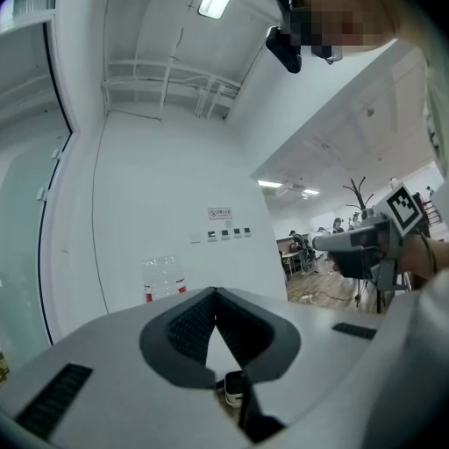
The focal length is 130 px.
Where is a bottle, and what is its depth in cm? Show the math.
Pixel: (161, 279)
Edge pixels: (143, 281), (184, 273)
Size in pixels = √((184 - 143)² + (281 - 273)²) = 42 px
True size ≈ 23.3 cm
Depth = focal length · true size / size in pixels = 130 · 23.3 / 42 = 72.1 cm
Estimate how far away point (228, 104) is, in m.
1.59
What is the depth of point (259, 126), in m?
1.38
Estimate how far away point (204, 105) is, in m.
1.62
